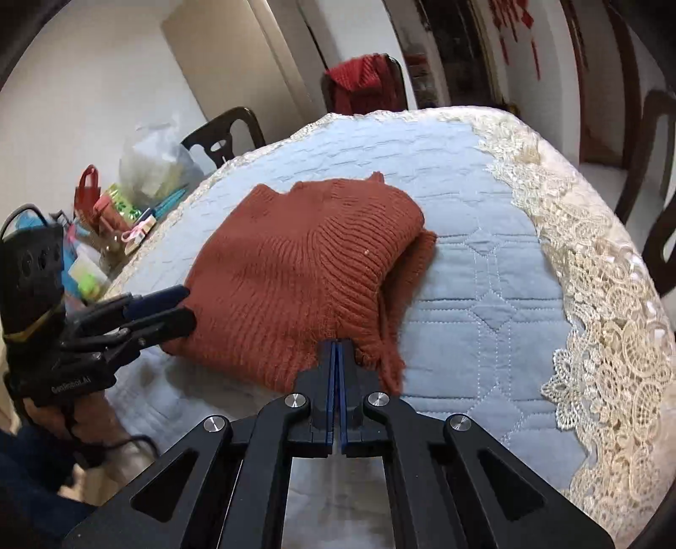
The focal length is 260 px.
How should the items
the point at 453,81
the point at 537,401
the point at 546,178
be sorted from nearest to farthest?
the point at 537,401, the point at 546,178, the point at 453,81

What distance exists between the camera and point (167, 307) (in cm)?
17.4

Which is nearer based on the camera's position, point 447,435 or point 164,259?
point 447,435

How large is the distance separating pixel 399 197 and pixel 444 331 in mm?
97

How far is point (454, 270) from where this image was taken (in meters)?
0.160

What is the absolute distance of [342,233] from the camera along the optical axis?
0.154 meters

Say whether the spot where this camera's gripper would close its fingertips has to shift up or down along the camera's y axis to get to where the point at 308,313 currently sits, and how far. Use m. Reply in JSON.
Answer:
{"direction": "up", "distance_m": 0.022}

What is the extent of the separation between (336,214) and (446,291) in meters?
0.090

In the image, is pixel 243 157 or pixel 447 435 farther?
pixel 243 157

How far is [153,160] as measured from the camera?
0.723 meters

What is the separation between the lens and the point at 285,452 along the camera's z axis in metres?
0.058

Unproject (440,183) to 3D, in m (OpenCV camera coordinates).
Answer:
(0.106, -0.102, 0.236)

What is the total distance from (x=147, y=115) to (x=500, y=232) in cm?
140.8

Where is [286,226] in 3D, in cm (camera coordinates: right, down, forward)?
(-3.8, -4.4, 19.2)

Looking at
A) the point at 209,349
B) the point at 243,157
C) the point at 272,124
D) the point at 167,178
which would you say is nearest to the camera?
the point at 209,349

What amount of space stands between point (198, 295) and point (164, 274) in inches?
8.22

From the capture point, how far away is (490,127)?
30.5 centimetres

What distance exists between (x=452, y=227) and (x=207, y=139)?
3.440 feet

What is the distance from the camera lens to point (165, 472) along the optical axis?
4.2cm

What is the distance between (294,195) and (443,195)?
5.76 inches

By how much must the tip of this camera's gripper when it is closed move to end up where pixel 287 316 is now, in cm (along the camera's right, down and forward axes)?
(-2.7, -1.9, 0.6)

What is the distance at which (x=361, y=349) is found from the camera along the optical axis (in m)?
0.118

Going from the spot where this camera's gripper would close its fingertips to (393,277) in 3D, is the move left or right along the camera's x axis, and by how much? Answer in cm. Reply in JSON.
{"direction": "right", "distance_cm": 3.4}

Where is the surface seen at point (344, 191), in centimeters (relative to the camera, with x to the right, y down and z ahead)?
(0.7, -7.6, 20.6)

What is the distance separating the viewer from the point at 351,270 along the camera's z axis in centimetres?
13.4

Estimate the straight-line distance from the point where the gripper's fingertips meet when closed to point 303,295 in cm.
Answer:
3.6

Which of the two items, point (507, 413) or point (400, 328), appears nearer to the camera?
point (507, 413)
